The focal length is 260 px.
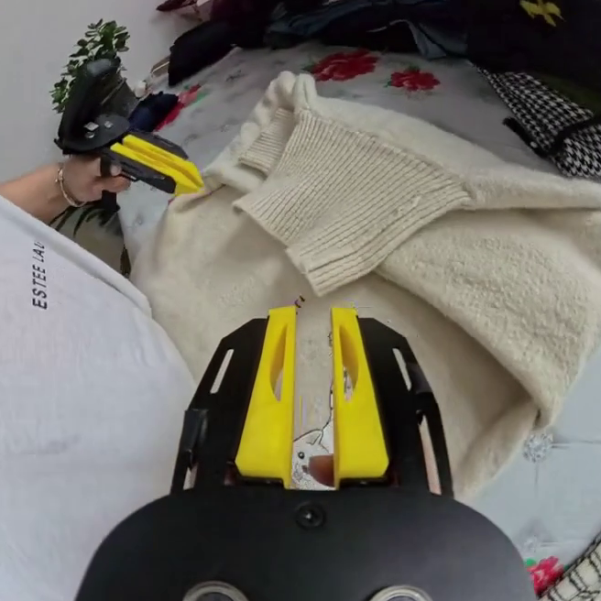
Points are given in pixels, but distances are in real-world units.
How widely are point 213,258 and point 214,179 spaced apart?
0.583 ft

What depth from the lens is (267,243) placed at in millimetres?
401

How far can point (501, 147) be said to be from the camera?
30.5 cm

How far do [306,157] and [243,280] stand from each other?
21.3 centimetres

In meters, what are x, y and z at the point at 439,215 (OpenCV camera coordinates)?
(0.157, -0.098, 0.259)

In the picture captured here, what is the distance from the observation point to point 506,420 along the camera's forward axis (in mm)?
205

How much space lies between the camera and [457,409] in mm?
236

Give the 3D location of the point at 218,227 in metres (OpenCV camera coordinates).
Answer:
(-0.152, -0.136, 0.455)

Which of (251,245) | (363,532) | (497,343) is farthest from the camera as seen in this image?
(251,245)

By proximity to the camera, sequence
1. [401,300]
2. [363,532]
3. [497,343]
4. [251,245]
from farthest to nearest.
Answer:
[251,245] > [401,300] > [497,343] > [363,532]

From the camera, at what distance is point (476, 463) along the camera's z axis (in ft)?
0.67

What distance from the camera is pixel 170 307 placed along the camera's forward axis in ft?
1.45

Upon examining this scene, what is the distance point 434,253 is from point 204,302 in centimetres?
35.1

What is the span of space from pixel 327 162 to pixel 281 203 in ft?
0.29

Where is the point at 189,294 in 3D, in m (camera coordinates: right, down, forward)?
(-0.199, -0.012, 0.433)

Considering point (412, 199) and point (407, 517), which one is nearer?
point (407, 517)

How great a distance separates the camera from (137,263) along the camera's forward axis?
523 millimetres

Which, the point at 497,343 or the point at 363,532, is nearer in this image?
the point at 363,532

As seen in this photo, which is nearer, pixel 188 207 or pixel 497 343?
pixel 497 343

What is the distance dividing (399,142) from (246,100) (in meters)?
0.56

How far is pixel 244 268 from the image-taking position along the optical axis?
1.324 ft

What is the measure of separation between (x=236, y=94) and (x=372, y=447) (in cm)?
92.5

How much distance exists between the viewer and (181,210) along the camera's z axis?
0.50 metres
